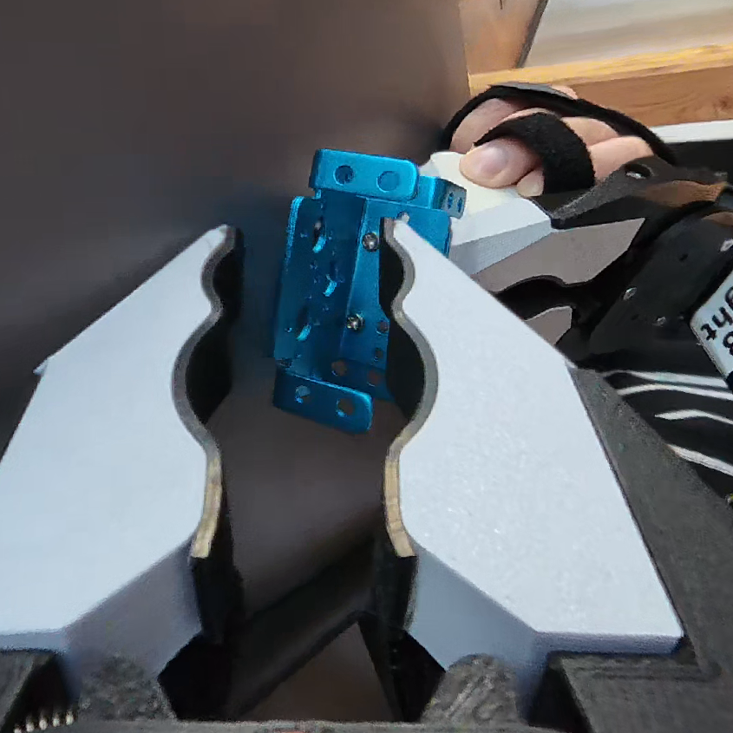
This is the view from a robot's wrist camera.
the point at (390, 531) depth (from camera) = 0.075 metres
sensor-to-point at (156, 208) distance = 0.132 metres
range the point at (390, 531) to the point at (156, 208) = 0.087 metres
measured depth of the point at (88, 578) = 0.069 metres
